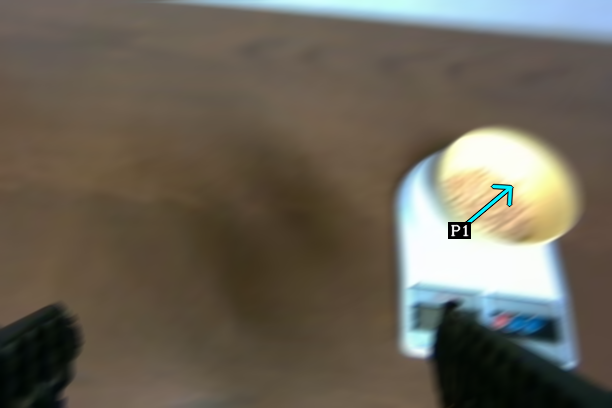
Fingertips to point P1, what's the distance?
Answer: Approximately 0.386 meters.
